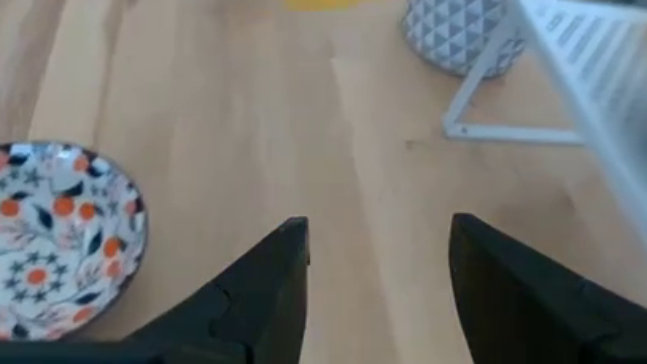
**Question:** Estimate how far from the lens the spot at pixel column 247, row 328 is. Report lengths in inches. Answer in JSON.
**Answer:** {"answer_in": 2.5}

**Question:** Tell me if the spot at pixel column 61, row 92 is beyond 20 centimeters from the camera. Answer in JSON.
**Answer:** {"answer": true}

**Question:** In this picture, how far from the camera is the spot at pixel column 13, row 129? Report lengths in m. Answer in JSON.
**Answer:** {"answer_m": 0.351}

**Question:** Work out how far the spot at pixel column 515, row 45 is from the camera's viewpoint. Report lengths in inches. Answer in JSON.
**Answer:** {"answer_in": 18.8}

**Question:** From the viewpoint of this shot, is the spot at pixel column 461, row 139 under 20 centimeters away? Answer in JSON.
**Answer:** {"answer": false}

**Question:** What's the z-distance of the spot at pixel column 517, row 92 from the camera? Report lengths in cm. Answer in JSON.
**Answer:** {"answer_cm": 50.6}

